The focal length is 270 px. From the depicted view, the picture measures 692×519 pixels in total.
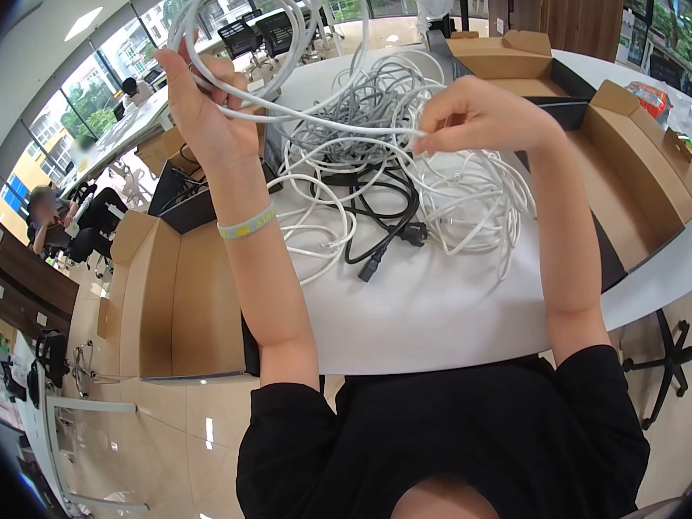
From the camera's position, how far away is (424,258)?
365 millimetres

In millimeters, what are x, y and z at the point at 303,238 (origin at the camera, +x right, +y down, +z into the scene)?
(-69, -33, 429)

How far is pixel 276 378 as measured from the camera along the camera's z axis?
27.4cm

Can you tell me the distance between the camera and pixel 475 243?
0.354m

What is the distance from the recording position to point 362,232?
40.7 cm

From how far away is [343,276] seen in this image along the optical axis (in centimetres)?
38.4

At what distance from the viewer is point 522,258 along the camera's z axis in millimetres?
321

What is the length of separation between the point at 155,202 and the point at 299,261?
1.319 feet

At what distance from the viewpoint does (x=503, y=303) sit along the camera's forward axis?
11.69 inches

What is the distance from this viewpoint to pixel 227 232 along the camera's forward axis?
0.713ft

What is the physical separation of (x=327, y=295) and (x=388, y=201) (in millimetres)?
174

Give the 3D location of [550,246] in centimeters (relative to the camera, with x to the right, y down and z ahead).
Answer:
(20.8, -1.0, 21.7)

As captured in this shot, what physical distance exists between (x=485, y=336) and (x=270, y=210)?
0.276 metres

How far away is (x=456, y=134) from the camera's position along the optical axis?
0.551ft

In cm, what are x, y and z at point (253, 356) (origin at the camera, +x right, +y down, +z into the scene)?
(-11.1, 11.6, 29.3)
